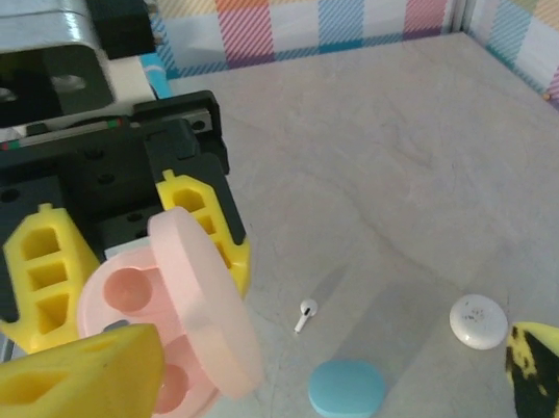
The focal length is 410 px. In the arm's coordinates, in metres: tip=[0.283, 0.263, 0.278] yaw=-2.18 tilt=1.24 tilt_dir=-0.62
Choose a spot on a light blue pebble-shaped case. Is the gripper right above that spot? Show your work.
Light blue pebble-shaped case: at (348, 388)
Going straight down, the gripper lands: below the picture
Gap right in the picture ≈ 0.021 m
Gap up in the picture ≈ 0.072 m
Picture right, in the arm's axes = (cos(yaw), sin(yaw)) = (cos(-2.18), sin(-2.18)) = (-0.572, -0.820)
Picture up, in the arm's axes = (-sin(yaw), cos(yaw)) = (0.820, -0.572)
Move = gap right × picture right + gap up × picture up = 0.021 × (-0.572, -0.820) + 0.072 × (0.820, -0.572) = (0.047, -0.058) m
New position = tip + move = (0.283, 0.263) + (0.047, -0.058) = (0.330, 0.205) m
Distance to move = √(0.047² + (-0.058)²) = 0.075 m
Lined up (within 0.02 m)? 0.075 ≥ 0.02, so no
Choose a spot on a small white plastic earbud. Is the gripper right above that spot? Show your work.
Small white plastic earbud: at (308, 307)
Going straight down, the gripper lands: below the picture
Gap right in the picture ≈ -0.013 m
Gap up in the picture ≈ 0.147 m
Picture right, in the arm's axes = (cos(yaw), sin(yaw)) = (cos(-2.18), sin(-2.18)) = (-0.572, -0.820)
Picture up, in the arm's axes = (-sin(yaw), cos(yaw)) = (0.820, -0.572)
Move = gap right × picture right + gap up × picture up = -0.013 × (-0.572, -0.820) + 0.147 × (0.820, -0.572) = (0.128, -0.073) m
New position = tip + move = (0.283, 0.263) + (0.128, -0.073) = (0.411, 0.190) m
Distance to move = √(0.128² + (-0.073)²) = 0.147 m
Lined up (within 0.02 m)? 0.147 ≥ 0.02, so no
